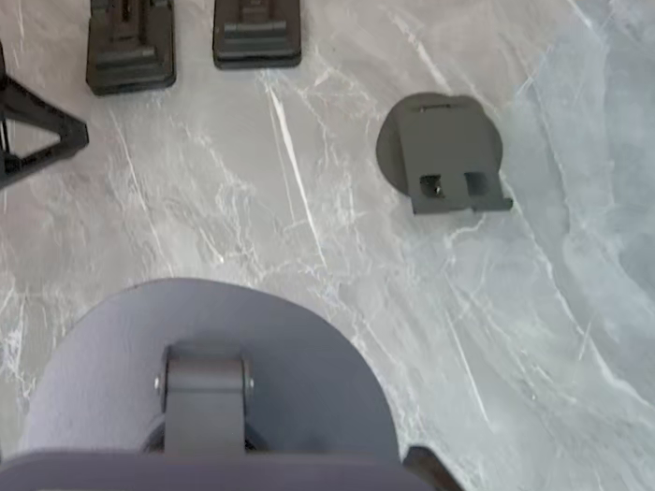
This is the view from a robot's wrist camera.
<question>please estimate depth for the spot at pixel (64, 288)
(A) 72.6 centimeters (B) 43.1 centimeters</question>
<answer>B</answer>
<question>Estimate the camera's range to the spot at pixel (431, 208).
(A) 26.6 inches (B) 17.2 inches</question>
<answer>B</answer>
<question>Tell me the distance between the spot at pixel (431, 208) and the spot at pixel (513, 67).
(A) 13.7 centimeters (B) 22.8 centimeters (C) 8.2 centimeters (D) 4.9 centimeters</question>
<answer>A</answer>
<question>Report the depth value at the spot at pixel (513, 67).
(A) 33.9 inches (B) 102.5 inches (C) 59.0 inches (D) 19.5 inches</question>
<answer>D</answer>
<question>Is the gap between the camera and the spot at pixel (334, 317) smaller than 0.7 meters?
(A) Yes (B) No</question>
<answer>A</answer>
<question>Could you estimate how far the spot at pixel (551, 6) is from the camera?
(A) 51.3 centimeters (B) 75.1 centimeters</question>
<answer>A</answer>
